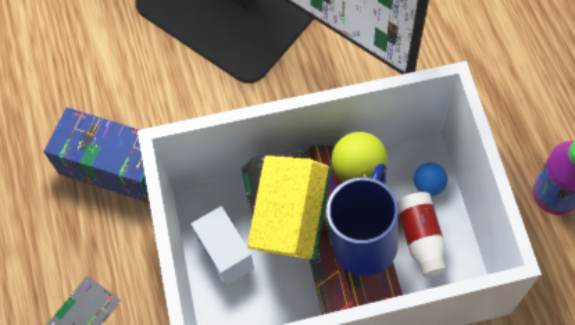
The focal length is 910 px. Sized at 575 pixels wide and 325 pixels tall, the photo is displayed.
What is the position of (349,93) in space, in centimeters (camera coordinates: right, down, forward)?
(7.0, -7.8, 103.0)

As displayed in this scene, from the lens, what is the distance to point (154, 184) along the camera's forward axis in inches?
39.19

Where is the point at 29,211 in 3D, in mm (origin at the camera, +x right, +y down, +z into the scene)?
(-321, 61, 1170)

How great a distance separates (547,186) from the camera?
1.09 metres

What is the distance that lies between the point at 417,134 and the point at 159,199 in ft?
1.19

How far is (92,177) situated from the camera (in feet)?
3.77

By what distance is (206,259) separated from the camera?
113.5cm

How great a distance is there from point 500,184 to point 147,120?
1.580 ft

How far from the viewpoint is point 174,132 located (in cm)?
101.8

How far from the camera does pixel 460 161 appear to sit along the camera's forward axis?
1123 millimetres

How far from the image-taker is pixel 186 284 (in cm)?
107.9

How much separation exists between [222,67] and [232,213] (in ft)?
0.68

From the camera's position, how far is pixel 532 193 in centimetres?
115.6

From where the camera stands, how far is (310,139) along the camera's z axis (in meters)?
1.11

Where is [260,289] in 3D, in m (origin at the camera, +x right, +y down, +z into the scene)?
(-0.032, 0.153, 1.118)
